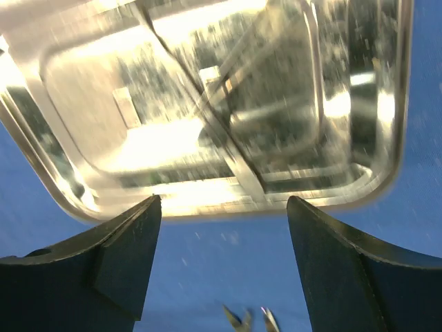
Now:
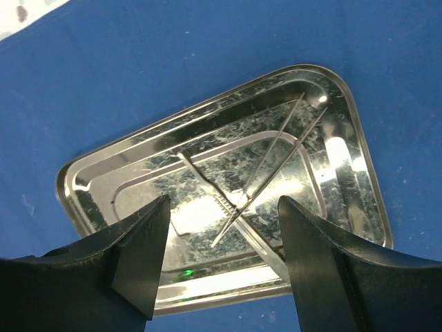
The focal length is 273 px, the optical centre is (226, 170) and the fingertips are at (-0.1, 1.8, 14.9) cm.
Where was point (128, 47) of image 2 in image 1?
out of view
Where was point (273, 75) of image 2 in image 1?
out of view
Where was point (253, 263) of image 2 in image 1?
[220, 175]
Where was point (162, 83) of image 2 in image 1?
out of view
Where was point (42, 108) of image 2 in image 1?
out of view
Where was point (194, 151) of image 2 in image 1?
[154, 1]
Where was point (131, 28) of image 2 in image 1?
out of view
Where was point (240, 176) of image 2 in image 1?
[216, 49]
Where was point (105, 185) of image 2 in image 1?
[28, 46]
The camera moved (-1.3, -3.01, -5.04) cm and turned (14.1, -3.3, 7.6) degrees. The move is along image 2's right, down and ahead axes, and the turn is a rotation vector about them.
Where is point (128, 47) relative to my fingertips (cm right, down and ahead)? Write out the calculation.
Same point in image 1: out of view, so can't triangulate
Estimated depth ~ 19.0 cm
Right of the camera ~ -6.9 cm
Down from the camera ~ -8.7 cm
Offset = (right, down, depth) - fingertips = (-6.9, -8.7, 19.0) - (-0.1, 1.8, 14.9) = (-6.8, -10.5, 4.1) cm
Would closing now pinch that exact spot? no
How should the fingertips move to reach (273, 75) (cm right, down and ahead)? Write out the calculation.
Same point in image 1: out of view, so can't triangulate
Estimated depth ~ 17.3 cm
Right of the camera = (x - centre x) * depth / focal length = (273 - 226) * 17.3 / 273 = 3.0 cm
Down from the camera = (y - centre y) * depth / focal length = (75 - 170) * 17.3 / 273 = -6.0 cm
Offset = (right, down, depth) - fingertips = (3.0, -6.0, 17.3) - (-0.1, 1.8, 14.9) = (3.1, -7.8, 2.4) cm
Would closing now pinch that exact spot? no
